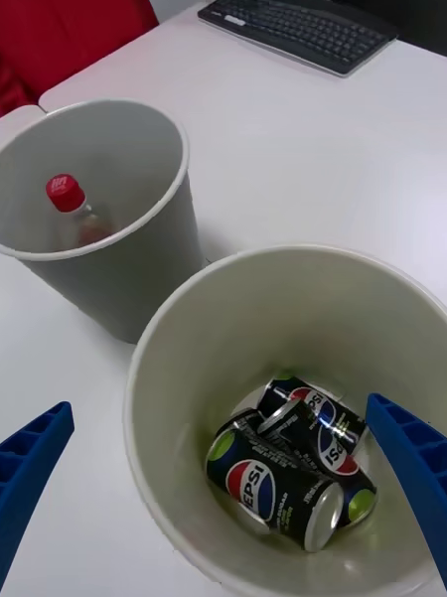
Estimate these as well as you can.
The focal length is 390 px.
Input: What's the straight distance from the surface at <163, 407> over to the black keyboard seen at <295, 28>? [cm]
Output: 86.7
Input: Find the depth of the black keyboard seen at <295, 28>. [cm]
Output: 82.0
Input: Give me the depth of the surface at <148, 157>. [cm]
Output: 43.2
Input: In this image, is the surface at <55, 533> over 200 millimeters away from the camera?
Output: yes
